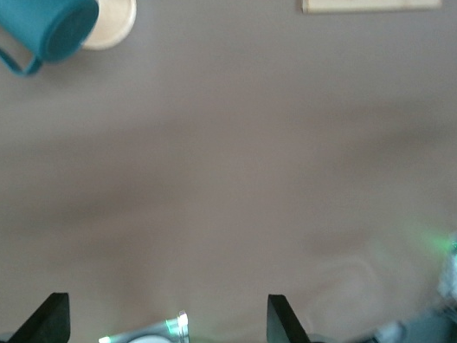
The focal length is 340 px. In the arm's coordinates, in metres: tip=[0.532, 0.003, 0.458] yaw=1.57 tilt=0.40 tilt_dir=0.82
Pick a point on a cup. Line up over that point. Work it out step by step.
Cup: at (24, 10)
Where the gripper would land: (105, 123)
Offset right in the image ≈ -0.068 m
Offset up in the image ≈ 0.151 m
Image right, in the arm's axes = (cos(yaw), sin(yaw)) = (cos(1.57), sin(1.57)) = (0.001, 1.000)
Image up, in the arm's axes = (-sin(yaw), cos(yaw)) = (-1.000, 0.001)
Move = offset right * image right + offset up * image up = -0.068 * (0.001, 1.000) + 0.151 * (-1.000, 0.001) = (-0.151, -0.068) m
Target = tip + move = (0.532, 0.003) + (-0.151, -0.068) = (0.381, -0.065) m
Distance to move = sqrt((-0.151)^2 + (-0.068)^2) = 0.166 m
Lined up already (within 0.02 m)? 0.166 >= 0.02, so no
